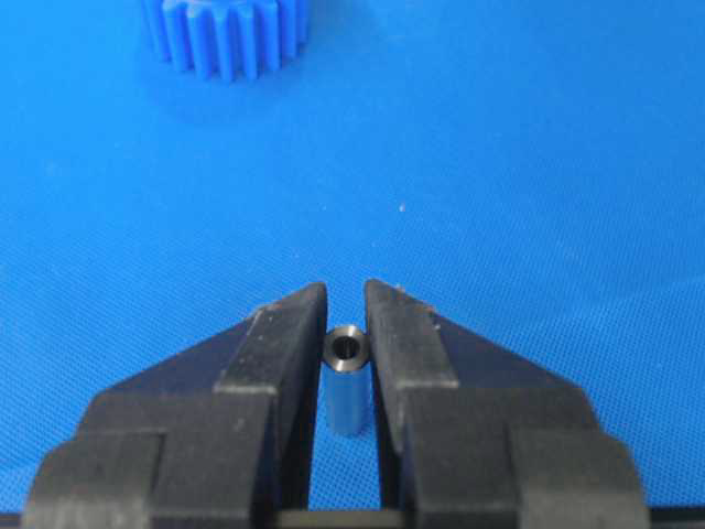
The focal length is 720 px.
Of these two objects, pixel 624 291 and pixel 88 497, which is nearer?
pixel 88 497

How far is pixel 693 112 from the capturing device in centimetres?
28.0

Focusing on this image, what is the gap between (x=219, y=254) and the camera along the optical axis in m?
0.234

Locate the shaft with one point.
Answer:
(344, 380)

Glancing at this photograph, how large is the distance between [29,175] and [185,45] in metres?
0.074

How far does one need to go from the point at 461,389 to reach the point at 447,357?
0.012m

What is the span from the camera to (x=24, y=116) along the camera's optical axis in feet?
0.864

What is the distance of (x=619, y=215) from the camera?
25.1cm

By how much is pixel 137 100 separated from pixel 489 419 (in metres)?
0.225

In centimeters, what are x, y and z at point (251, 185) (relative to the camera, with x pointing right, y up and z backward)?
(-3.4, 3.1, -25.1)

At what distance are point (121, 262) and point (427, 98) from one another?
0.132m

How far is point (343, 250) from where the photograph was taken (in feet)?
0.780

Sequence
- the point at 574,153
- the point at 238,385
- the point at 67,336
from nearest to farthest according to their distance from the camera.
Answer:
the point at 238,385, the point at 67,336, the point at 574,153

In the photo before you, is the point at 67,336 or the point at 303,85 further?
the point at 303,85

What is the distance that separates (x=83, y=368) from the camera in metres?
0.209

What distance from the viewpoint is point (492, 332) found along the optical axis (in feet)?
0.733

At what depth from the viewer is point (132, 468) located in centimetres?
7.9

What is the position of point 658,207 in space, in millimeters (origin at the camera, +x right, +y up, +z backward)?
(110, 24, -253)
